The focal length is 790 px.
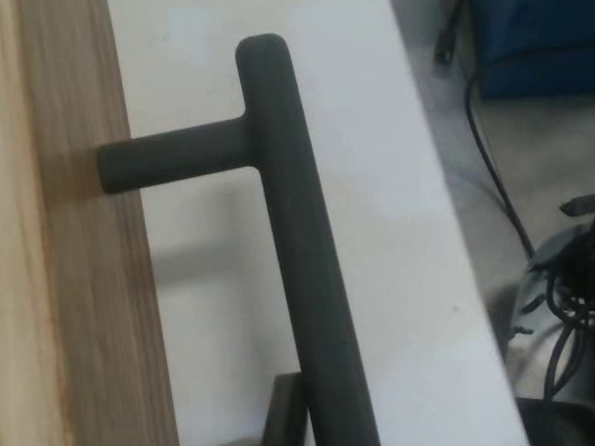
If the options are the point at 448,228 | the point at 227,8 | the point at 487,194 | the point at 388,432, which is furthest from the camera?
the point at 487,194

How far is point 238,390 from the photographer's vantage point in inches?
10.41

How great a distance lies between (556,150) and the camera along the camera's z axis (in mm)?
867

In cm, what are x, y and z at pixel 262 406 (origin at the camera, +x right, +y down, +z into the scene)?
(-1.2, 6.2, 26.5)

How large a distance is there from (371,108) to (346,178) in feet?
0.098

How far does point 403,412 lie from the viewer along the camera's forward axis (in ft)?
0.853

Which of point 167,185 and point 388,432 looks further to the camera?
point 167,185

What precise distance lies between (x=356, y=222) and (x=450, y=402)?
71mm

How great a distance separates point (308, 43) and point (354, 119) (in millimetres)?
37

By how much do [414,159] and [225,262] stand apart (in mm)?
80

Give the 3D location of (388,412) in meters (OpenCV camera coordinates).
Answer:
(0.030, 0.064, 0.260)

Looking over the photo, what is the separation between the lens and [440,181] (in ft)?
0.955

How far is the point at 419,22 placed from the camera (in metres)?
0.923

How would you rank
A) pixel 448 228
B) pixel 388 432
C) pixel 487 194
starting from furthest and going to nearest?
pixel 487 194 > pixel 448 228 > pixel 388 432

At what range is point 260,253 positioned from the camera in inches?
11.12

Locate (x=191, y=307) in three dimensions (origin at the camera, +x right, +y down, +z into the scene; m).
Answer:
(-0.037, 0.029, 0.275)

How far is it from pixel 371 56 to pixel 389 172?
4.9 centimetres

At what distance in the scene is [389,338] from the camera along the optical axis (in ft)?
0.882

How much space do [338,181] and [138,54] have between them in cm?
9.2

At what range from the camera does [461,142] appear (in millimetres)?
873

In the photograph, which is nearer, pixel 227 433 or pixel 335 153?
pixel 227 433

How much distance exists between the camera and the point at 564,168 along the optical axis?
85.9 centimetres
